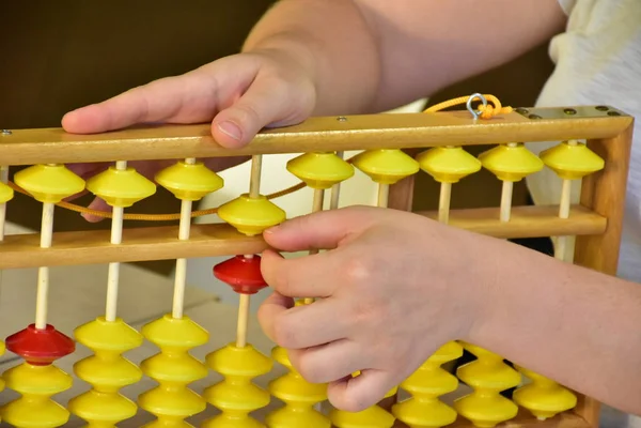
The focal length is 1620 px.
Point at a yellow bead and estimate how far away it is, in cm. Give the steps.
Pixel: (49, 182)
Edge pixels: (14, 179), (83, 186)
Size in the image = √((83 − 14)² + (186 − 179)²) = 69 px
Actual size ≈ 3.8 cm
Depth = focal length × actual size / size in the image = 1620 × 3.8 / 69 = 89.2 cm
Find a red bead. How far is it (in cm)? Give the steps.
Pixel: (41, 345)
Edge pixels: (6, 344), (75, 347)
Size in the image = √((75 − 6)² + (347 − 344)²) = 69 px
Actual size ≈ 3.8 cm
Depth = focal length × actual size / size in the image = 1620 × 3.8 / 69 = 89.2 cm
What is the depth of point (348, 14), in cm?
111.6
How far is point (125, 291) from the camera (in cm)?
119.3
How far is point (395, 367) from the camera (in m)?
0.890
